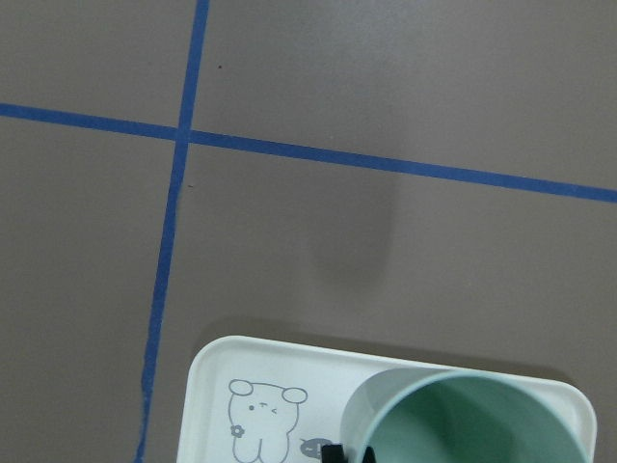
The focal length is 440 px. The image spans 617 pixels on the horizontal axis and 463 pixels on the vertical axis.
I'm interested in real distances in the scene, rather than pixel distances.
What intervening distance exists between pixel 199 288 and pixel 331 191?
12.8 cm

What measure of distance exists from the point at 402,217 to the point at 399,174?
0.112 feet

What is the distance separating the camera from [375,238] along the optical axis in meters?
0.349

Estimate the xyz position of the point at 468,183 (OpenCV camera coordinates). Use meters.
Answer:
(0.126, -0.036, 0.351)

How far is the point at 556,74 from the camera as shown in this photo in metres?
0.353

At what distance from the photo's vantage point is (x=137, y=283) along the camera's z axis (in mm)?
346

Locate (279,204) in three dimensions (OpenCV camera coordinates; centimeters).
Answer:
(-2.3, -1.9, 34.8)

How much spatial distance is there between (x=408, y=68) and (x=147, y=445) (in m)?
0.358

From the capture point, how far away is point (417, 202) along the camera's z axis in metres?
0.350

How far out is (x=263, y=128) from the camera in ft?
1.144

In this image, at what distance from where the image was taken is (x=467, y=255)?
350mm

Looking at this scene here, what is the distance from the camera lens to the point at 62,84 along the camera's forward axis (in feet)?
1.138

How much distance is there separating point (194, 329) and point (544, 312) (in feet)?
0.902

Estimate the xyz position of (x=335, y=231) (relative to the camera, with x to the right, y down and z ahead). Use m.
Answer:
(0.021, 0.002, 0.349)

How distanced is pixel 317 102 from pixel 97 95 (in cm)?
17.2

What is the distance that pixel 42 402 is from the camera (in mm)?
344

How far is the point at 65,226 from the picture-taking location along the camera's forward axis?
0.345 m

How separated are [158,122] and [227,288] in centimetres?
14.1
